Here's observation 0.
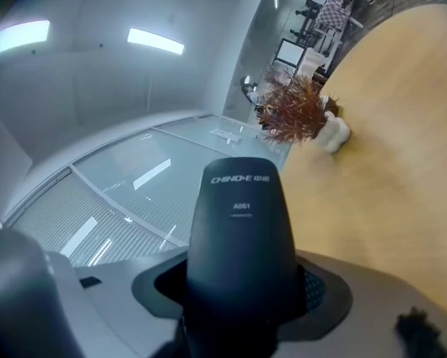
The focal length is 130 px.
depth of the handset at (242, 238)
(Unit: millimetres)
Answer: Measured from the camera, the handset at (242, 238) is 80 mm away.
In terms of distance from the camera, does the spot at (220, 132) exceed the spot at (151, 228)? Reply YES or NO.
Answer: YES.
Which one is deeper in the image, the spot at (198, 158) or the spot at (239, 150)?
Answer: Between the spot at (239, 150) and the spot at (198, 158), the greater distance from the camera belongs to the spot at (239, 150).
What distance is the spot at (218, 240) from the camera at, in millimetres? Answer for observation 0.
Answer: The spot at (218, 240) is at a depth of 83 mm.
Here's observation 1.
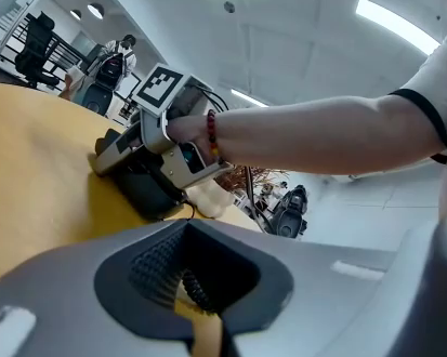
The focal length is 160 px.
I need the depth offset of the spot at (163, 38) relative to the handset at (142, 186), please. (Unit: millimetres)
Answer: The front-to-back separation from the handset at (142, 186) back to the spot at (163, 38) is 2297 mm.
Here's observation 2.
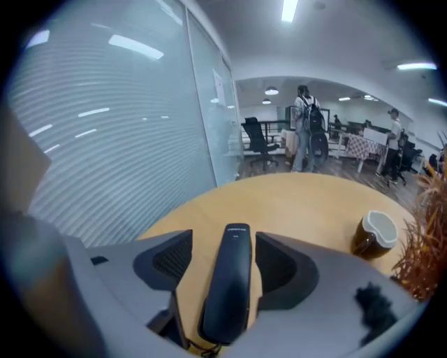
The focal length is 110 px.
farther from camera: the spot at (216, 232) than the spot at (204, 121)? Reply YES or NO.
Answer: NO.
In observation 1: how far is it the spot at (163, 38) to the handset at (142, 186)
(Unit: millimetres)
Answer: Going straight from the spot at (163, 38) to the handset at (142, 186) covers 3928 mm.
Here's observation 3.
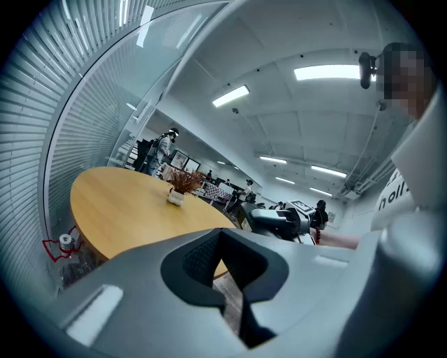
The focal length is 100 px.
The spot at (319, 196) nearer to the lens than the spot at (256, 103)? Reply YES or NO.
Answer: NO.
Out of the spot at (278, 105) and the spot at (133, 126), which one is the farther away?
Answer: In this photo, of the spot at (278, 105) and the spot at (133, 126), the more distant one is the spot at (278, 105).
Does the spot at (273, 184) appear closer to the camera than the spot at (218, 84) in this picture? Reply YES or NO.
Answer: NO.
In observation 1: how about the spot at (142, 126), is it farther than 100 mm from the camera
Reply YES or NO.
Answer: YES.
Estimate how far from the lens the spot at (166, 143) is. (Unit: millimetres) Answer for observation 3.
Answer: The spot at (166, 143) lies at roughly 1991 mm from the camera.
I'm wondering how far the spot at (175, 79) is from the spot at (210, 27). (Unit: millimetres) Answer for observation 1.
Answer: Straight-line distance, the spot at (210, 27) to the spot at (175, 79): 4582 mm.
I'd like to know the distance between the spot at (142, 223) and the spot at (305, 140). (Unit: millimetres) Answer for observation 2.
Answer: The direct distance between the spot at (142, 223) and the spot at (305, 140) works out to 2029 mm.
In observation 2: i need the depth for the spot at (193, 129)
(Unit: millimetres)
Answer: The distance from the camera to the spot at (193, 129) is 739 mm.
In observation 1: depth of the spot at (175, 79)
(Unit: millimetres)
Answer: The spot at (175, 79) appears at a camera distance of 168 mm.
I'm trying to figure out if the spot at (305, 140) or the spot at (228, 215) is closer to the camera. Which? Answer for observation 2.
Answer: Between the spot at (305, 140) and the spot at (228, 215), the one that comes first in depth is the spot at (228, 215).
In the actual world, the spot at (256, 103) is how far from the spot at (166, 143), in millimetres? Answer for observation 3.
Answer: The estimated distance from the spot at (166, 143) to the spot at (256, 103) is 2890 mm.
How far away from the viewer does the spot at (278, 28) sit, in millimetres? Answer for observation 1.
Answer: Looking through the camera, the spot at (278, 28) is about 2306 mm away.
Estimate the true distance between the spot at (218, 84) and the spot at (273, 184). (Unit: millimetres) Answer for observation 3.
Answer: The real-world distance between the spot at (218, 84) and the spot at (273, 184) is approximately 5290 mm.
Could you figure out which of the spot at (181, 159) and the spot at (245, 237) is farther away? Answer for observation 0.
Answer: Checking the spot at (181, 159) against the spot at (245, 237), the farther from the camera turns out to be the spot at (181, 159).
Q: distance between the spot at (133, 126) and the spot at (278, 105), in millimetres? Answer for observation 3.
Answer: The 3D distance between the spot at (133, 126) and the spot at (278, 105) comes to 3530 mm.
